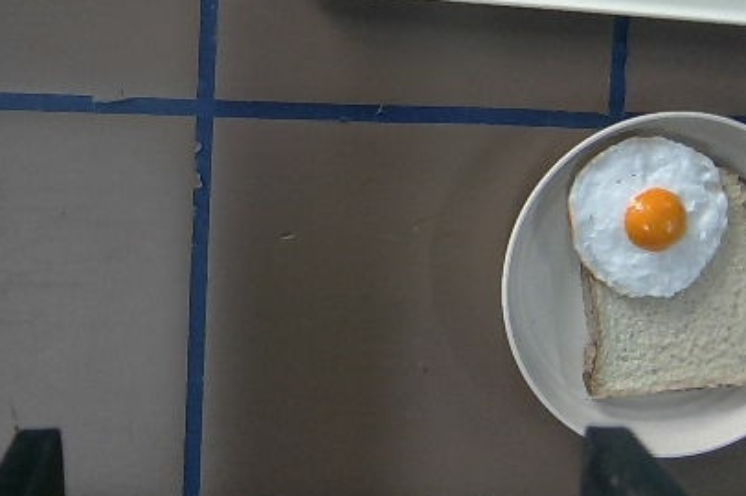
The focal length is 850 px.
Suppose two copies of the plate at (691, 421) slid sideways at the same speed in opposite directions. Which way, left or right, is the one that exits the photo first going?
Right
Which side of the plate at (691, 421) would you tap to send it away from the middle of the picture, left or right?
Left
